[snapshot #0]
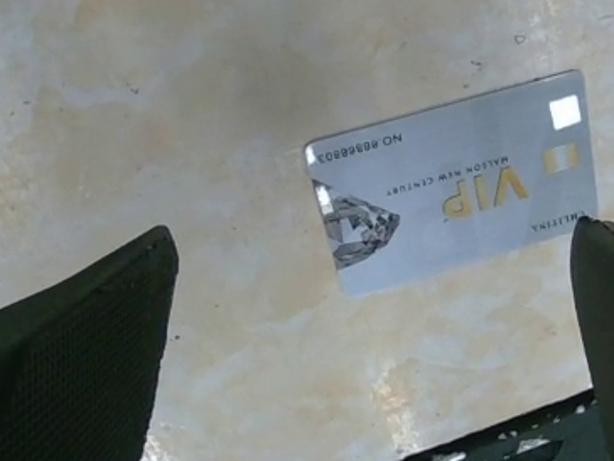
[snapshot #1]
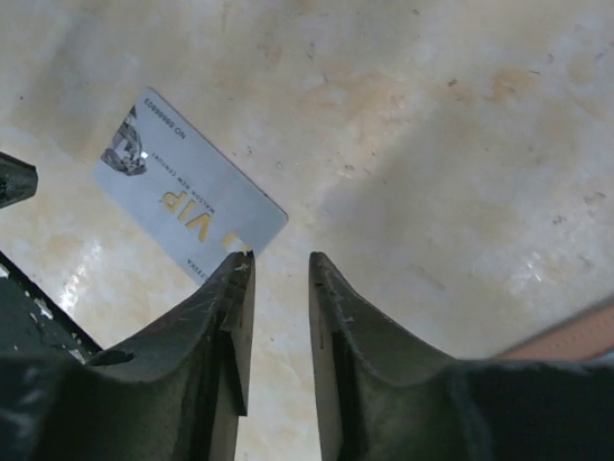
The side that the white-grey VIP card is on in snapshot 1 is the left.
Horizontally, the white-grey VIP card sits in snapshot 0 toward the right.
